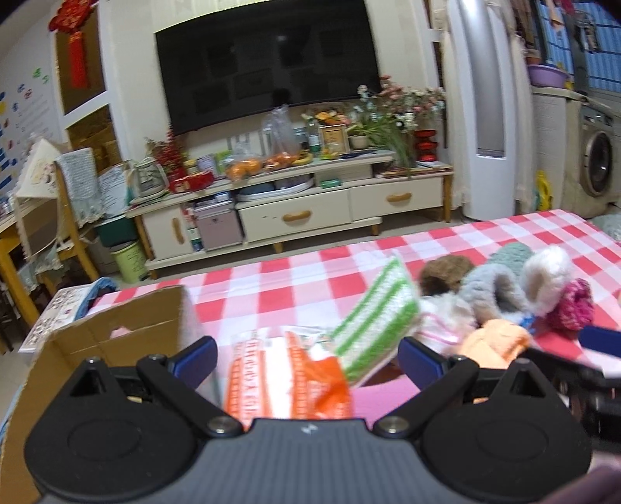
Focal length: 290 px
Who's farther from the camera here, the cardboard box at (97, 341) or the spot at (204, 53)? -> the spot at (204, 53)
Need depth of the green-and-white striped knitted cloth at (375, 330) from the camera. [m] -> 0.233 meters
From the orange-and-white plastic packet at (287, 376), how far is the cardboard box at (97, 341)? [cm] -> 24.1 centimeters
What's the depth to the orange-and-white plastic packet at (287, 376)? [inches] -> 7.6 inches
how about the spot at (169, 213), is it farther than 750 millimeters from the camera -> yes
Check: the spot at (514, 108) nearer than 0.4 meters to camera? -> no
